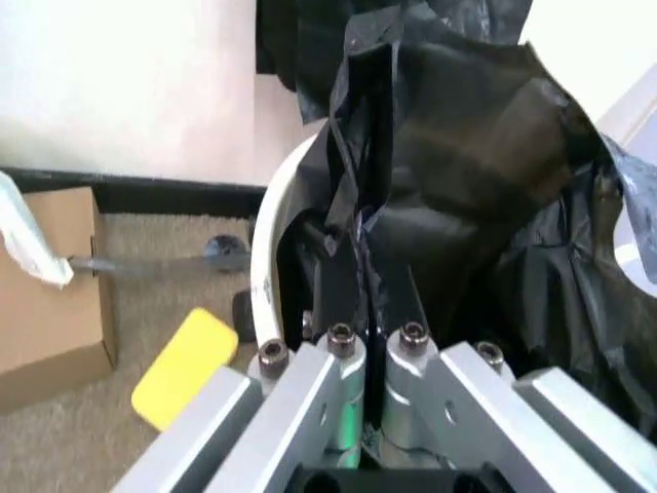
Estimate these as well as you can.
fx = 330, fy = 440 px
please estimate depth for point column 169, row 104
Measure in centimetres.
~42 centimetres
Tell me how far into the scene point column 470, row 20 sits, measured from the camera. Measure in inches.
~14 inches
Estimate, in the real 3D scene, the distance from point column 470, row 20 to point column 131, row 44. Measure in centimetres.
~38 centimetres
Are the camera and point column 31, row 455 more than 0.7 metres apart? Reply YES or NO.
NO
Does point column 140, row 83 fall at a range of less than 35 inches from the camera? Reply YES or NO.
YES
